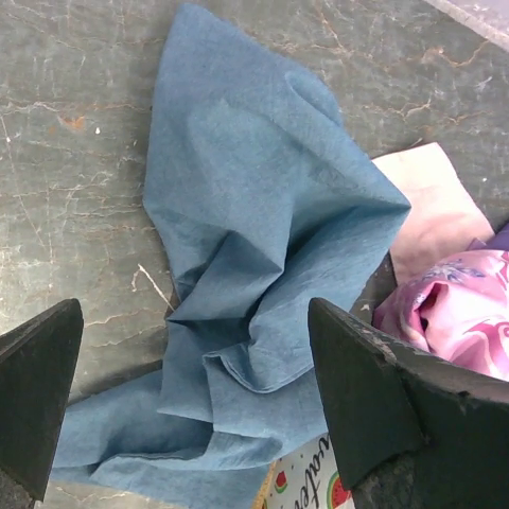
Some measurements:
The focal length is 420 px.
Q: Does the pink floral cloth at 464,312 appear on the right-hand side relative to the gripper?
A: yep
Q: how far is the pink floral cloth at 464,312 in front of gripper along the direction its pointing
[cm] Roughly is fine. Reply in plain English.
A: The approach-axis offset between the TCP and the pink floral cloth at 464,312 is 10 centimeters.
